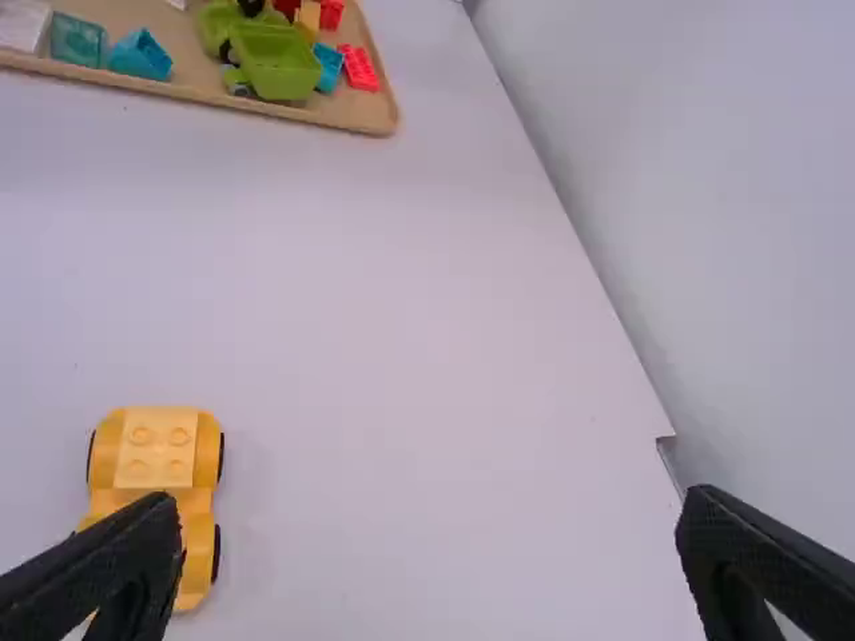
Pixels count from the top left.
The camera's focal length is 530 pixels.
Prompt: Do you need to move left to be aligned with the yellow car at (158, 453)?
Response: yes

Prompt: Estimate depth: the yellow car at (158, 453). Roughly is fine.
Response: 24 cm

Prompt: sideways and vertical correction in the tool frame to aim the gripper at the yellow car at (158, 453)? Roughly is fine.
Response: 13 cm to the left, 8 cm down

